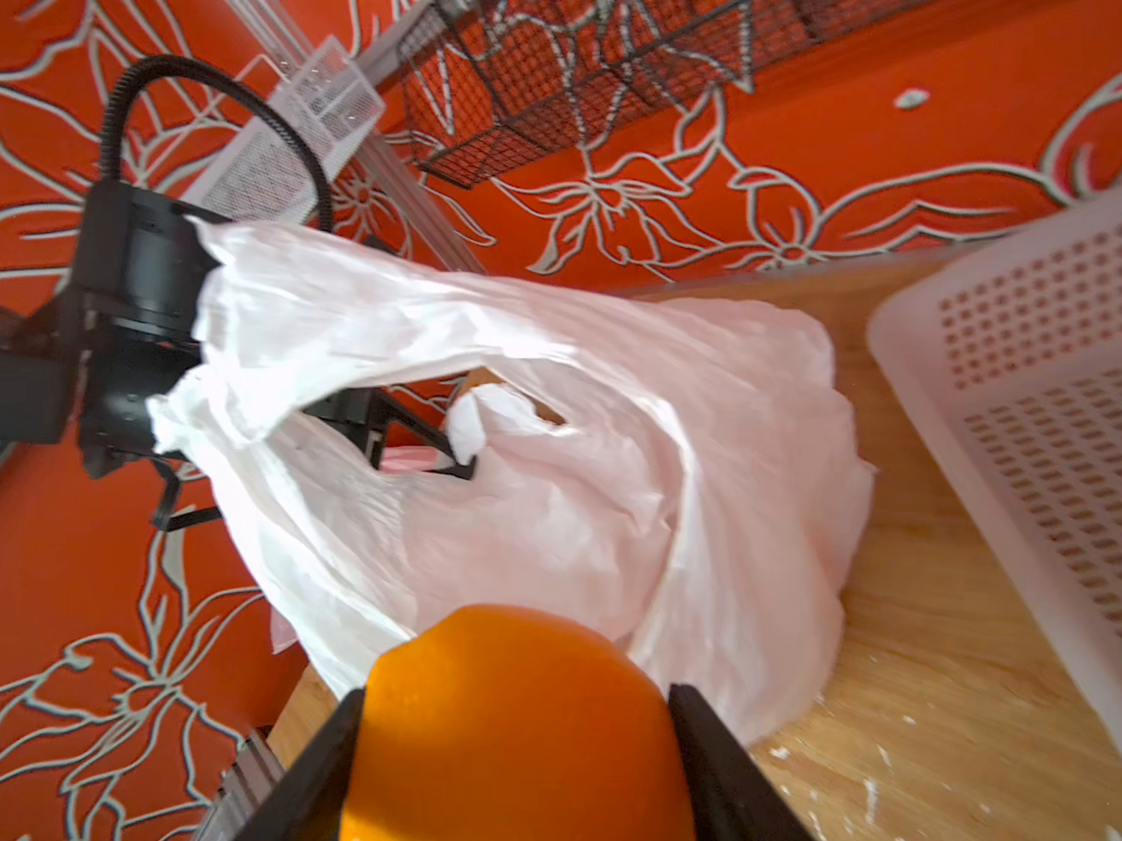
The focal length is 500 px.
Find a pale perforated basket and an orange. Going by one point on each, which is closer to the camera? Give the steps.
Pale perforated basket: at (1063, 358), depth ≈ 34.3 cm
Orange: at (517, 766), depth ≈ 7.1 cm
Comparison: 7.1 < 34.3
Closer to the camera: orange
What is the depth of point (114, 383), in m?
0.259
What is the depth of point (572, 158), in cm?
61.5
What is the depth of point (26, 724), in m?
0.528
